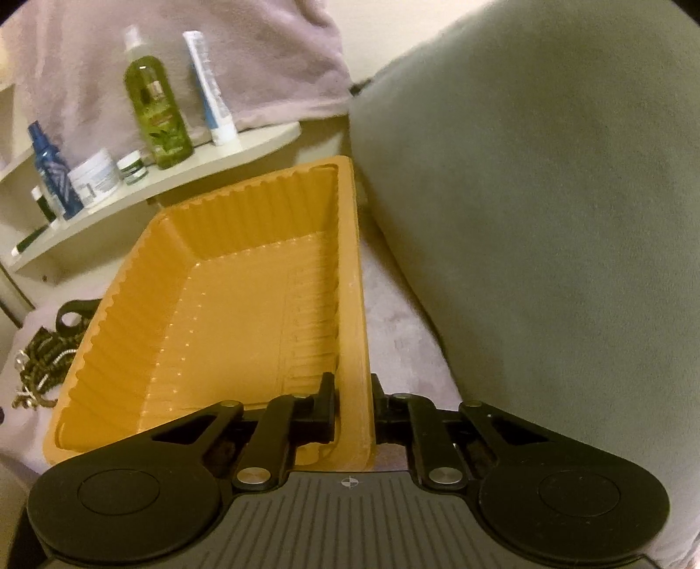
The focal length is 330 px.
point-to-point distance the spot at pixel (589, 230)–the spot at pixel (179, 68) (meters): 0.379
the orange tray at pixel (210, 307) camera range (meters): 0.239
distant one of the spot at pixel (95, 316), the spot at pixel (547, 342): spot at pixel (95, 316)
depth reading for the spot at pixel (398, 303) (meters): 0.233
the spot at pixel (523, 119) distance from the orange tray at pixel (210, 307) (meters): 0.239
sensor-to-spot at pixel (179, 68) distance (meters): 0.241
